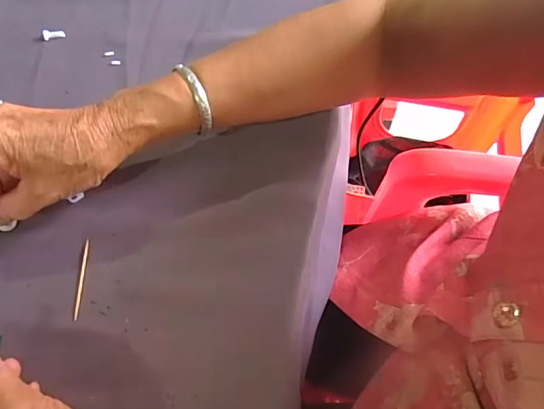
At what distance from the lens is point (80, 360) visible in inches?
11.28

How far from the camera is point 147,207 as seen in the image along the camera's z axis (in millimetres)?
339

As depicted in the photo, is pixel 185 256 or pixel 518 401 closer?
pixel 518 401

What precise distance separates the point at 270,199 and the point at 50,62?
0.910 ft

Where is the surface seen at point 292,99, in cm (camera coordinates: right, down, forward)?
(1.6, -8.0, 32.8)

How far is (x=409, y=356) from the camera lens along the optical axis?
302 millimetres

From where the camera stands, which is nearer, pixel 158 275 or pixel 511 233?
pixel 511 233

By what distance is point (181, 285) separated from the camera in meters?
0.311

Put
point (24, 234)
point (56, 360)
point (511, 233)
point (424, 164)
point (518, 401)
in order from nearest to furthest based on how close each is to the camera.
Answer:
1. point (518, 401)
2. point (511, 233)
3. point (56, 360)
4. point (24, 234)
5. point (424, 164)

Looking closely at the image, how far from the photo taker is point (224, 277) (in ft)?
1.029

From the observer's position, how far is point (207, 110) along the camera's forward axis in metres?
0.313

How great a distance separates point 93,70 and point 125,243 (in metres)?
0.201

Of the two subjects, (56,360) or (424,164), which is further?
(424,164)

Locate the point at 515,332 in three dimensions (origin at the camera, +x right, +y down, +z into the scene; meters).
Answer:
(0.118, 0.062, 0.205)

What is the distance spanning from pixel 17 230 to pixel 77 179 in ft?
0.260

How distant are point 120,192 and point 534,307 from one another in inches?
11.58

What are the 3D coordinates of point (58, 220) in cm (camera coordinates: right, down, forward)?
(-16.7, 1.3, 33.3)

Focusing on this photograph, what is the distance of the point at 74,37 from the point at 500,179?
441 mm

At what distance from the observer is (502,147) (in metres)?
0.829

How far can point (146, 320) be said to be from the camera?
301mm

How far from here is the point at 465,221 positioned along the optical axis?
1.351ft

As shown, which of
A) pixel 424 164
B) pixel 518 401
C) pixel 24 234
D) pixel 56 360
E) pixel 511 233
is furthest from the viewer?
pixel 424 164
